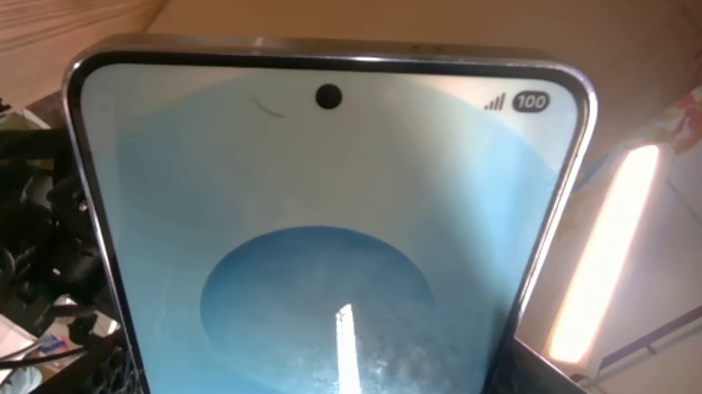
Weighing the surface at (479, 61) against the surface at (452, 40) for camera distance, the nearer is the surface at (479, 61).
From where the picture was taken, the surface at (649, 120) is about 87.3 centimeters away.
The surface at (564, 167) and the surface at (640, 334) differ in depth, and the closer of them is the surface at (564, 167).
